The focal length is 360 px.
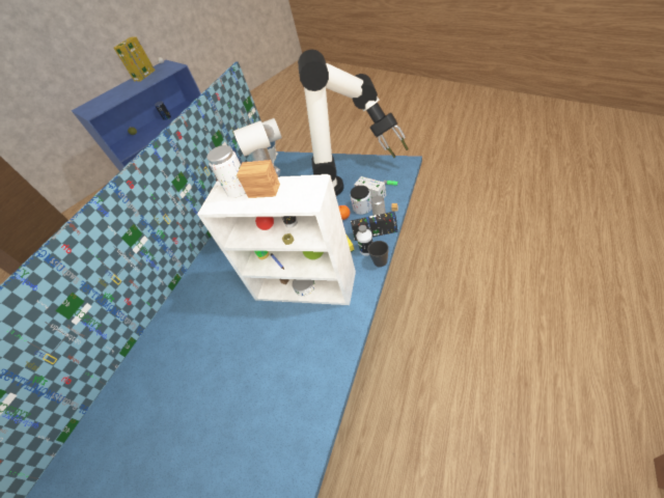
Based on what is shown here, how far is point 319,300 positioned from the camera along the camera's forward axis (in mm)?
1332

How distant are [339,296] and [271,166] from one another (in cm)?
54.8

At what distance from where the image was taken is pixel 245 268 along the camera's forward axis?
130.5 centimetres

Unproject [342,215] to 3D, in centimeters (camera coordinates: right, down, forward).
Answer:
(4.7, -14.5, 155.7)

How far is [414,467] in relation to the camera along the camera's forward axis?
1505 millimetres

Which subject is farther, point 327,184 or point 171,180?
point 171,180

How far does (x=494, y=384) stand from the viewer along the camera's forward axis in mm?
1649

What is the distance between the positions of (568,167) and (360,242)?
1881mm

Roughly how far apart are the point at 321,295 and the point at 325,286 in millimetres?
39

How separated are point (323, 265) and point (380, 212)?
377 millimetres

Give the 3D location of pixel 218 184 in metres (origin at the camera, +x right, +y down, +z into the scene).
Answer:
(-0.360, -0.205, 1.144)

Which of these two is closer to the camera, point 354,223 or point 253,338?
point 253,338

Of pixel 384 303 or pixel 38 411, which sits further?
pixel 384 303

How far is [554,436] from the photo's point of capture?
1.474 meters

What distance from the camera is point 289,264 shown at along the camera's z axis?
127.3 centimetres

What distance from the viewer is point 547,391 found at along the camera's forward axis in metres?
1.585

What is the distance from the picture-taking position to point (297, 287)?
1346 millimetres
